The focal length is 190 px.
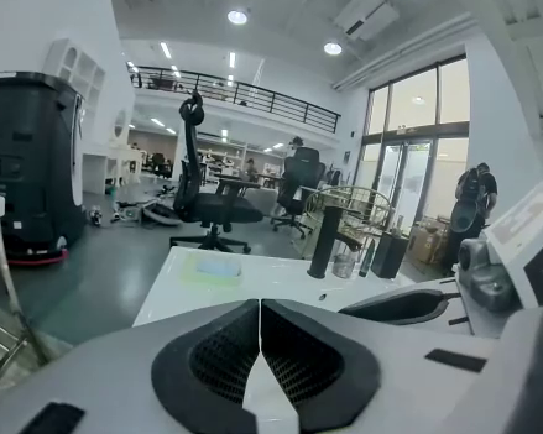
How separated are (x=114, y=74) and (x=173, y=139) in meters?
3.799

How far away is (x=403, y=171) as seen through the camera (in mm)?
4138

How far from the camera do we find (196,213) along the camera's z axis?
109.4cm

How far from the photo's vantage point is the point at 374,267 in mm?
541

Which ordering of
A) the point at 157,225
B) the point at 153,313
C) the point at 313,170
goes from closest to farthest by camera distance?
the point at 153,313 < the point at 157,225 < the point at 313,170

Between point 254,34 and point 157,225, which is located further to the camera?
point 254,34

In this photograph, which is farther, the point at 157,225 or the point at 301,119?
the point at 301,119

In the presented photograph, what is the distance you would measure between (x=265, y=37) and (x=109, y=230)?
6538 mm

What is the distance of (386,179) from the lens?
463.2 centimetres

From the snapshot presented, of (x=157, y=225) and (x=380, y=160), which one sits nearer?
(x=157, y=225)

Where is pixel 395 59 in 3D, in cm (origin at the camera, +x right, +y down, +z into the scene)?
(335.6, -408.3, 354.1)

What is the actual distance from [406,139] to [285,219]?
406.8 centimetres

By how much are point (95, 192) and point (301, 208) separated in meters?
3.015

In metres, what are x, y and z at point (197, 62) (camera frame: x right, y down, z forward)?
(-2.509, -5.381, 5.013)

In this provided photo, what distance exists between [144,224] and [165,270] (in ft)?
5.490

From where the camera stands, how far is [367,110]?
207.16 inches

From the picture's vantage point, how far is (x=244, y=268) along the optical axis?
0.402 m

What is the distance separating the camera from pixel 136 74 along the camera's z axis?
173.37 inches

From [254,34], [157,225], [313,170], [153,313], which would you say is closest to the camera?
[153,313]

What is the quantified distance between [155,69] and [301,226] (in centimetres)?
675.5

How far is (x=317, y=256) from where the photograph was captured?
446 millimetres

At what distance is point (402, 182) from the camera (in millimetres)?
4167

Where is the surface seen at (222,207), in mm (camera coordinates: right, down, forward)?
(-290, -58, 1071)
